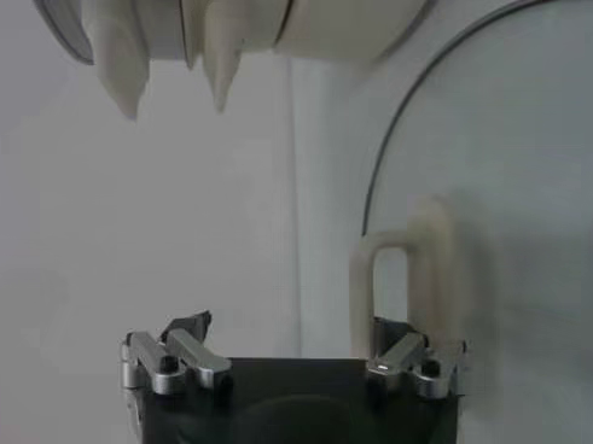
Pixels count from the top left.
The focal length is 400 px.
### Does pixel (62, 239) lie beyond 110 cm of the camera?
No.

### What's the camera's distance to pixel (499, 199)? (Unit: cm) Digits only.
21.5

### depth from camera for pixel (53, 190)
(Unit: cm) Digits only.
52.1

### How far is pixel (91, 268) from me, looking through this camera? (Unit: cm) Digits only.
52.5

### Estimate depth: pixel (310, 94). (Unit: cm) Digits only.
51.0

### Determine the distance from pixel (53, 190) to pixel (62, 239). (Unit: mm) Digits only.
68

